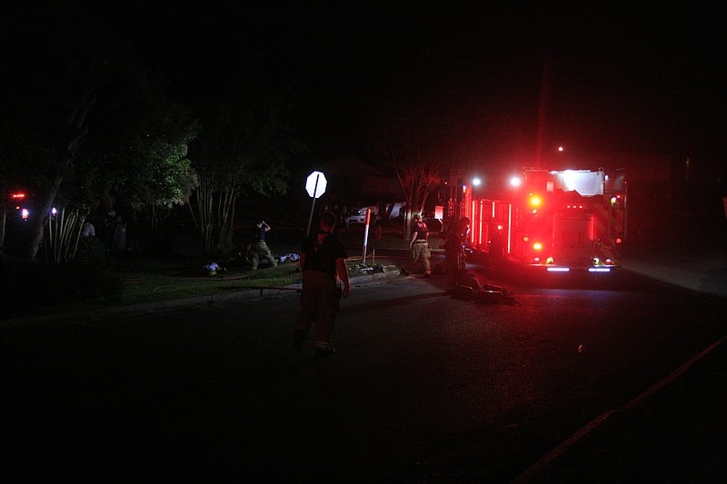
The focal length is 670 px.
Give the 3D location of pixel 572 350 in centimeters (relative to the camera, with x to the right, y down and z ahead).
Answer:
(275, 144, 888)

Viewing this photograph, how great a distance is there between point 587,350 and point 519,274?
941cm

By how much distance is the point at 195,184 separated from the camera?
1755cm

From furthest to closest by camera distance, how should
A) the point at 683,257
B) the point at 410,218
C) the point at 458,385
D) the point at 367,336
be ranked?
the point at 410,218 > the point at 683,257 > the point at 367,336 > the point at 458,385

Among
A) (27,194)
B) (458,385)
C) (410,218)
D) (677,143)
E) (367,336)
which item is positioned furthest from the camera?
(677,143)

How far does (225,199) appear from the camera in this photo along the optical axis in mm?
22016

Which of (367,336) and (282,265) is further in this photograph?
(282,265)

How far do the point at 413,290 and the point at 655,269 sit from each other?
31.7 feet

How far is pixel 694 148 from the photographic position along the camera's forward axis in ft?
164

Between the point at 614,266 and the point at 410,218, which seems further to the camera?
the point at 410,218

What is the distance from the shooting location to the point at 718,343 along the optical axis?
29.6 feet

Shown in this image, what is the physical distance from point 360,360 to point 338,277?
3.87ft

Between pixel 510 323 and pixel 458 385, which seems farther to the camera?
pixel 510 323

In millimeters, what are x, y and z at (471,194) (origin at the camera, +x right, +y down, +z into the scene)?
(3248, -1425, 20297)

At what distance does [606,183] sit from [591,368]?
383 inches

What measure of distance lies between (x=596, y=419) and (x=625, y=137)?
4958 centimetres

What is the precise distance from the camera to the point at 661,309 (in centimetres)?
1264

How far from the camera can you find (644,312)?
1216 centimetres

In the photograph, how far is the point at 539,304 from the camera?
13.0 meters

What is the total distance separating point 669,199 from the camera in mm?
48969

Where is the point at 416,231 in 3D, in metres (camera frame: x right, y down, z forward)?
(1.41, -0.29, 17.86)

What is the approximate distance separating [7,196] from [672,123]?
166 ft

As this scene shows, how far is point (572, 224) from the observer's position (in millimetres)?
16109
